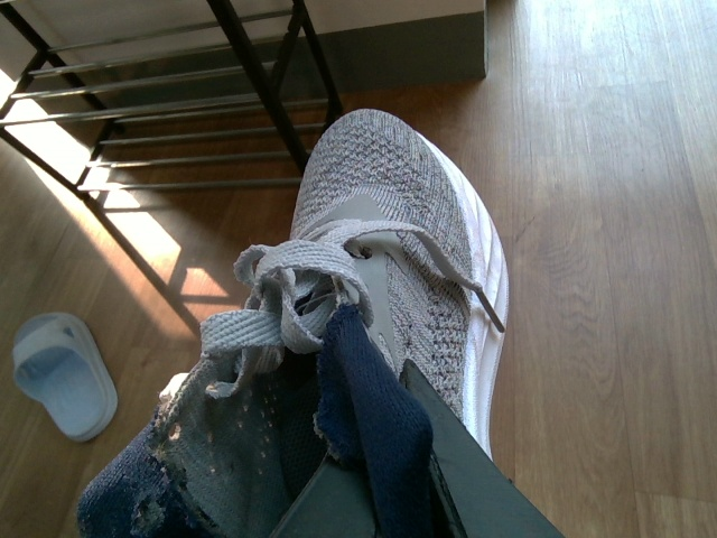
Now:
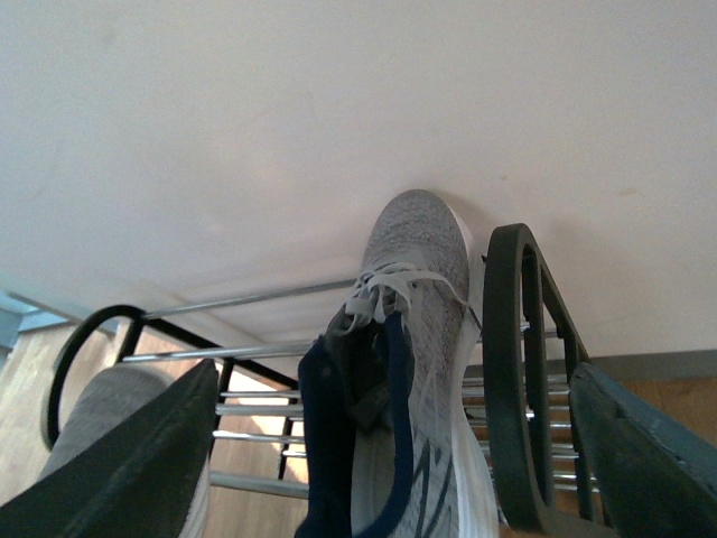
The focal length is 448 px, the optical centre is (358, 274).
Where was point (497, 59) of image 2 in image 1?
out of view
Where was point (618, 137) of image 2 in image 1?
out of view
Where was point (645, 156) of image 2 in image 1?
out of view
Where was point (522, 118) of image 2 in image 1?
out of view
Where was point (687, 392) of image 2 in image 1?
hidden
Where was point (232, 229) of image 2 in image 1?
out of view
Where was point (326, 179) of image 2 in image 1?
out of view
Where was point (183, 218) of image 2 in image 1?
out of view
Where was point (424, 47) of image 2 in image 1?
out of view
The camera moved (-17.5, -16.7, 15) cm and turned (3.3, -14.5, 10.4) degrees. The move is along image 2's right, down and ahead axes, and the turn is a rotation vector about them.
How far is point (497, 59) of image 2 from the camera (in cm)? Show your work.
Match in image 1: out of view, so can't triangulate
Estimated depth ~ 24.1 cm
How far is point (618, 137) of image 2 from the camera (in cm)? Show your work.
Match in image 1: out of view, so can't triangulate
Estimated depth ~ 28.1 cm
